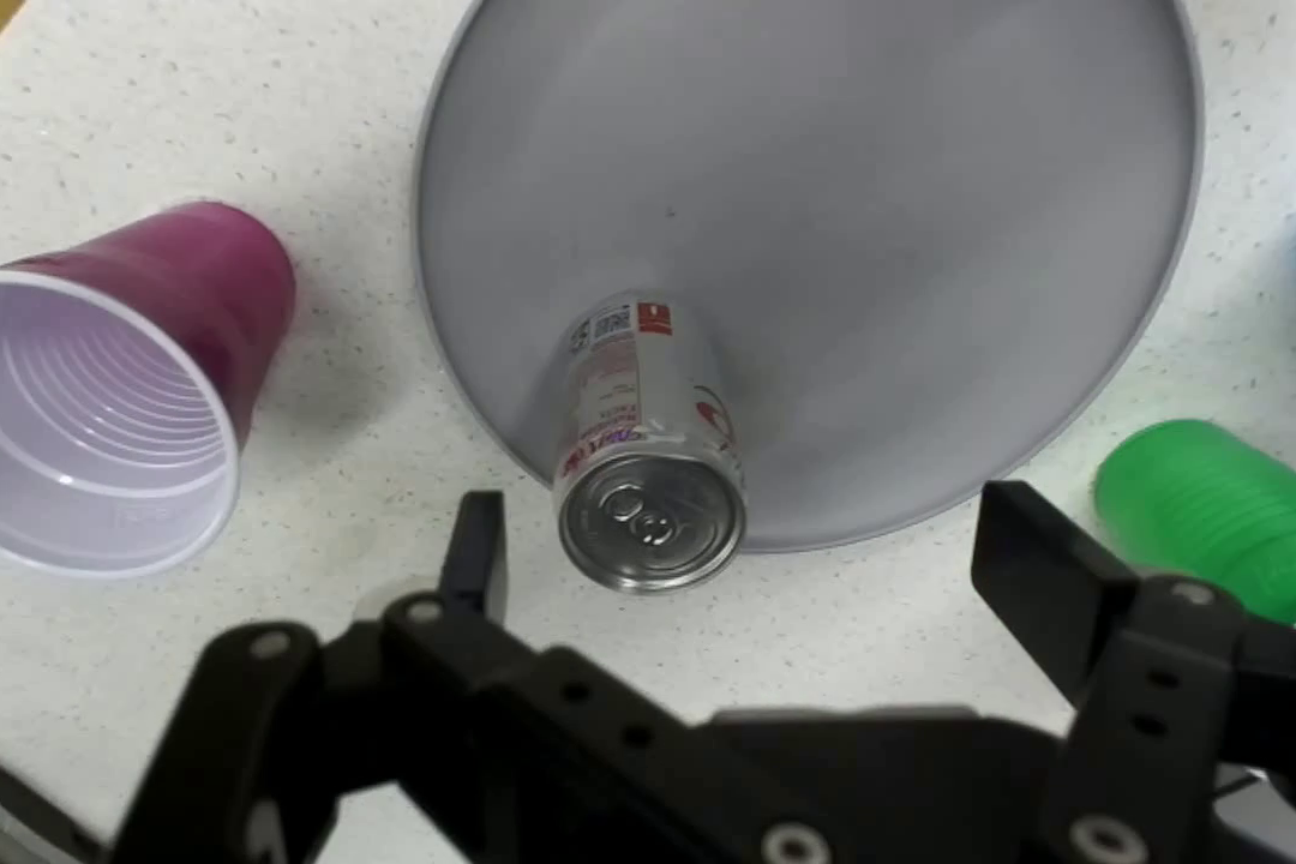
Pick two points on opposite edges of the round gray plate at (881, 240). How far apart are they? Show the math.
Actual size ≈ 26.6 cm
Edges: (419, 276), (1170, 276)
Size in pixels = 1170 - 419 = 751 px
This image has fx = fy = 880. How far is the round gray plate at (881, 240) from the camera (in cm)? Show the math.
Depth = focal length · actual size / size in pixels = 880 · 26.6 / 751 = 31.2 cm
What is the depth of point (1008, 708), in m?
0.44
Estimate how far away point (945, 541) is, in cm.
38.9
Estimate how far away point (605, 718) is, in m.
0.08
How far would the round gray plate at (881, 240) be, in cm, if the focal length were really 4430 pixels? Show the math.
Depth = focal length · actual size / size in pixels = 4430 · 26.6 / 751 = 156.9 cm
